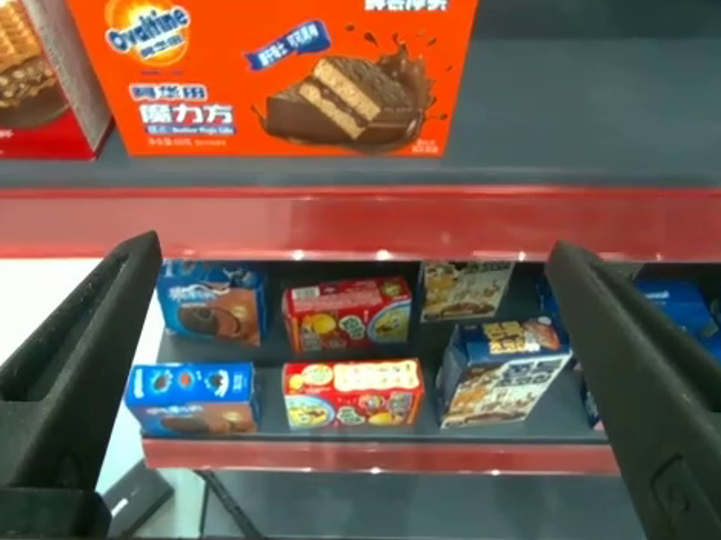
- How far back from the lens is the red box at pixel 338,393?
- ~56.9 centimeters.
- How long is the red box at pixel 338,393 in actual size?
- ~15.7 centimeters.
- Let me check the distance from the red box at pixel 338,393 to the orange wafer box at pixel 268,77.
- ~39.2 centimeters.
